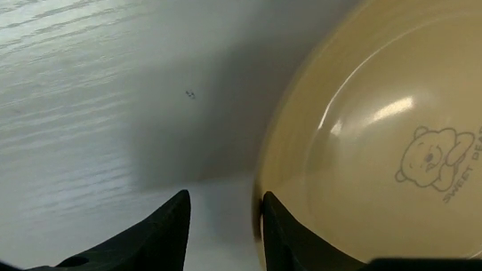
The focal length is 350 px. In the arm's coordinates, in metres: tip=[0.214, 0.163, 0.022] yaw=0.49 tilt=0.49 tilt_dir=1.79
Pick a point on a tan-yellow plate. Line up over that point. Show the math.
Tan-yellow plate: pixel (388, 154)
Where the gripper would land: (222, 186)
Gap right in the image ~ 0.079 m
Gap up in the image ~ 0.012 m
Image right, in the arm's axes = (cos(yaw), sin(yaw)) = (cos(0.49), sin(0.49)) = (0.882, 0.471)
Image up, in the arm's axes = (-sin(yaw), cos(yaw)) = (-0.471, 0.882)
Move = gap right * image right + gap up * image up = 0.079 * (0.882, 0.471) + 0.012 * (-0.471, 0.882) = (0.064, 0.048) m
Target = tip + move = (0.214, 0.163) + (0.064, 0.048) = (0.278, 0.211) m
Distance to move = sqrt(0.064**2 + 0.048**2) = 0.080 m
Lined up to begin with (within 0.02 m)? 0.080 >= 0.02, so no
